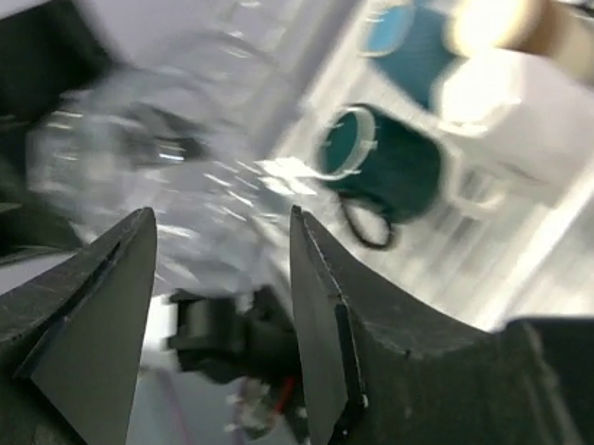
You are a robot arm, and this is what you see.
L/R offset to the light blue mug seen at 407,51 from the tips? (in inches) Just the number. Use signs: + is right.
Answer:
+5.3
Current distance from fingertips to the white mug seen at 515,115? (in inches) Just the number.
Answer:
9.3
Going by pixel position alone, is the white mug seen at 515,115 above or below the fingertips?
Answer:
above
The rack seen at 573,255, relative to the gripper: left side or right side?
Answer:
right
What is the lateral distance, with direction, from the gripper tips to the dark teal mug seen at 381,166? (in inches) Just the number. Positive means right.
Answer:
+4.6
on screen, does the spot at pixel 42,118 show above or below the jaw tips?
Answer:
above
